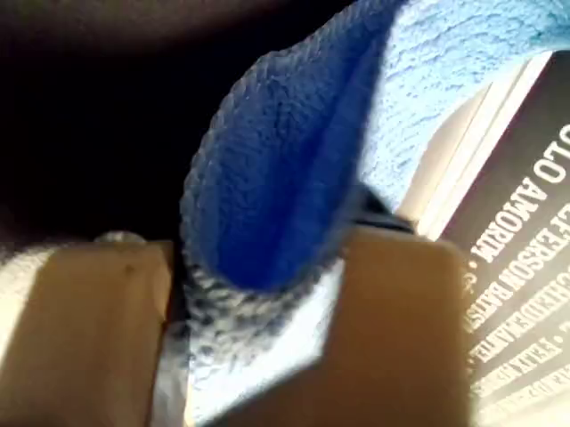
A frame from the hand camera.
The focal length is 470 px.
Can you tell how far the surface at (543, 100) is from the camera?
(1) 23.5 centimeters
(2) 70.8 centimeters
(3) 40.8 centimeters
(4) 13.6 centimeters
(3)

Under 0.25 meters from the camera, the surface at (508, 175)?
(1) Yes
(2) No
(2)

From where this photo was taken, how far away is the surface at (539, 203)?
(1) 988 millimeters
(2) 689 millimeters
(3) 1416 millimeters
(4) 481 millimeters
(4)

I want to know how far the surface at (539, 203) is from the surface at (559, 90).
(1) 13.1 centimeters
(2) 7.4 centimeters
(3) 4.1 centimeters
(1)

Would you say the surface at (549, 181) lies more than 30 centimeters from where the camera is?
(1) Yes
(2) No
(1)

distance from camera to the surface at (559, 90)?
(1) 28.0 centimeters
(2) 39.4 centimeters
(2)

